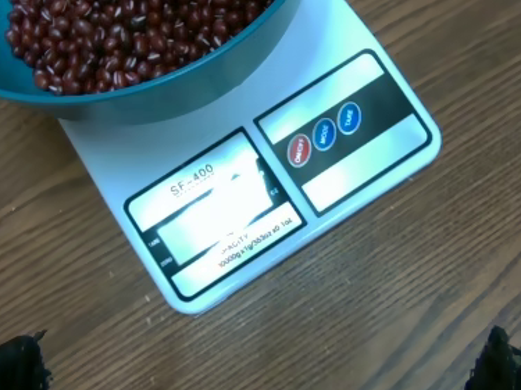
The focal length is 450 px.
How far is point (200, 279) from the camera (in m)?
0.206
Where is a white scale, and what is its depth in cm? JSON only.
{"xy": [229, 181], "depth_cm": 21.2}
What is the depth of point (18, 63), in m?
0.198
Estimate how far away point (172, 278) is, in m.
0.207
